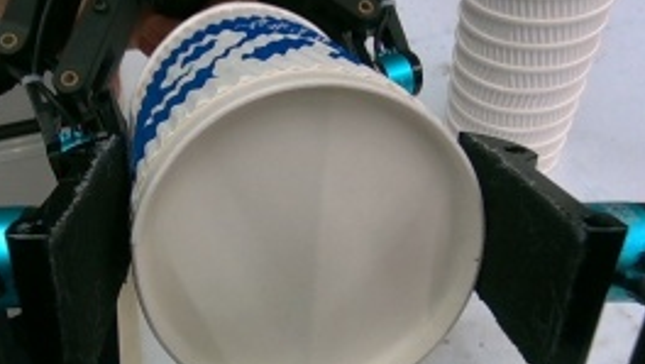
### Estimate the true distance between the spot at pixel (x=86, y=106) and the spot at pixel (x=282, y=287). Use a full sentence.
The distance separating the spot at pixel (x=86, y=106) and the spot at pixel (x=282, y=287) is roughly 9.3cm.

### Which is further into the scene, the spot at pixel (x=279, y=172) or the spot at pixel (x=580, y=6)? Use a full sentence.
Of the two, the spot at pixel (x=279, y=172) and the spot at pixel (x=580, y=6), the farther is the spot at pixel (x=580, y=6).

### quick q: the spot at pixel (x=218, y=221) farther from cam than the spot at pixel (x=86, y=106)? (yes/no)
no

### What's the distance between the spot at pixel (x=94, y=81) and the spot at pixel (x=590, y=28)? Use a full sentence.
The segment joining the spot at pixel (x=94, y=81) and the spot at pixel (x=590, y=28) has a length of 26.1cm.

### Need to know the nearer one: the spot at pixel (x=282, y=287) or the spot at pixel (x=94, y=81). Use a full sentence.
Of the spot at pixel (x=282, y=287) and the spot at pixel (x=94, y=81), the lower depth value goes to the spot at pixel (x=282, y=287).

### Now find how far the spot at pixel (x=580, y=6) is from the spot at pixel (x=218, y=221). Use a full sentence.
From the spot at pixel (x=218, y=221) to the spot at pixel (x=580, y=6) it is 27.0cm.

### Depth estimate for the spot at pixel (x=590, y=28), please. Use a full sentence.
The distance between the camera and the spot at pixel (x=590, y=28) comes out to 30.2cm.

